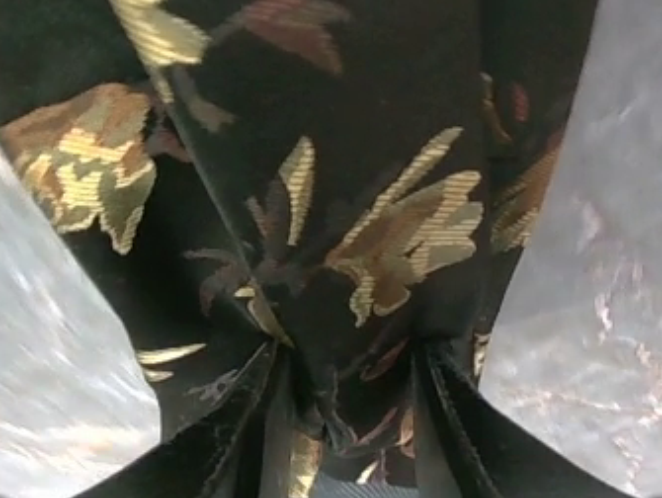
> Along the viewing direction, how far away is point (135, 12)? Roughly is fine.
Seen from the camera, point (135, 12) lies at a depth of 8 cm.
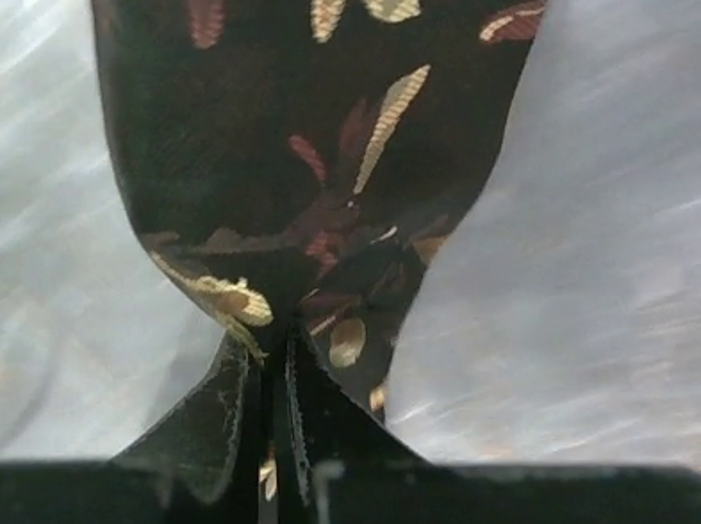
> Along the viewing direction, how far away is point (132, 330)? Roughly is fine.
Seen from the camera, point (132, 330) lies at a depth of 17 cm.
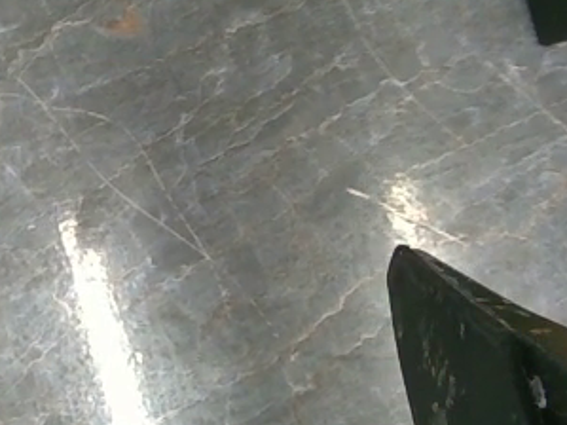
> Along the viewing direction, how far away is point (171, 129)? Roughly is fine.
Seen from the camera, point (171, 129) lies at a depth of 36 cm.
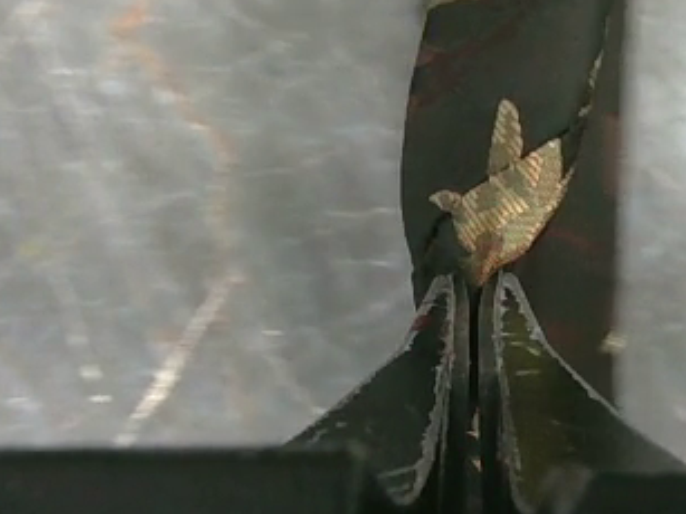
> Along the viewing direction, how far away is point (439, 423)? Roughly is fine.
Seen from the camera, point (439, 423) lies at a depth of 9 cm.
